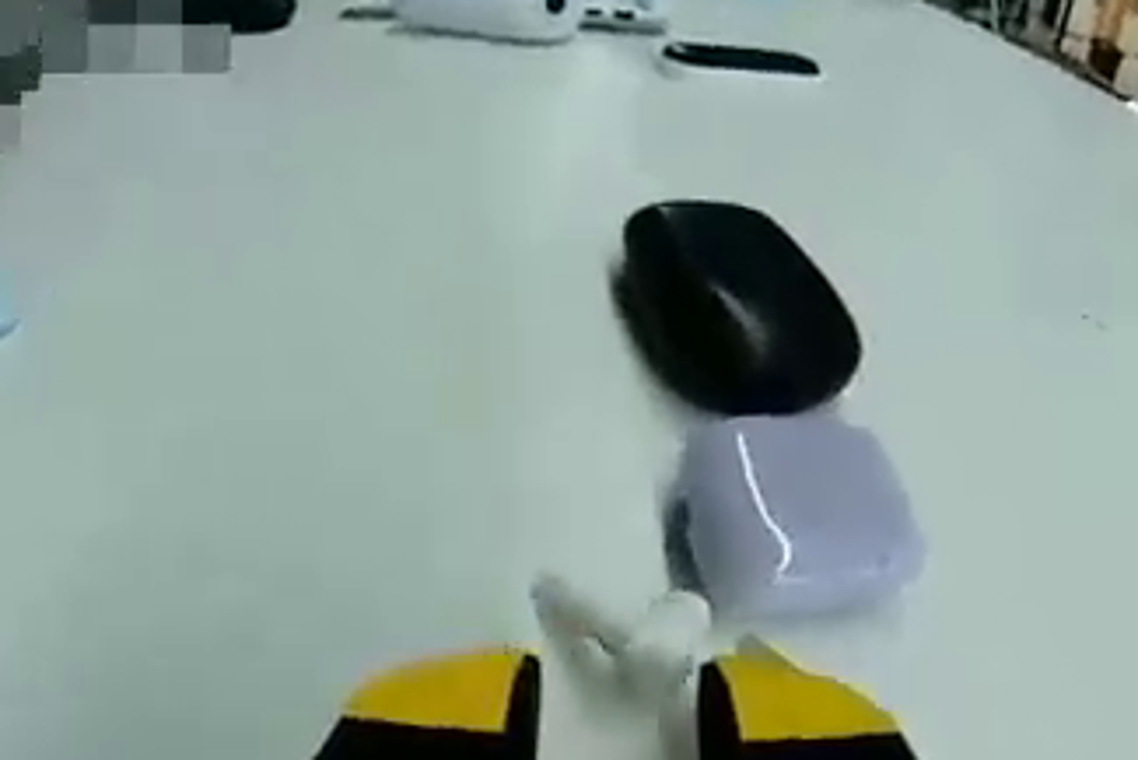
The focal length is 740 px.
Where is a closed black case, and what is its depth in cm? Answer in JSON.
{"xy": [737, 295], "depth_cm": 19.6}
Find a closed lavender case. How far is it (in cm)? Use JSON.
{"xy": [796, 502], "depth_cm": 14.1}
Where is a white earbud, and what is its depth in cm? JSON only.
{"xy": [646, 649], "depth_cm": 12.1}
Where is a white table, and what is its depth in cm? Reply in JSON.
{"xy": [239, 506], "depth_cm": 14.2}
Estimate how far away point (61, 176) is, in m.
0.253
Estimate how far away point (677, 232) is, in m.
0.221
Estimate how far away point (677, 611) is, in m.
0.128
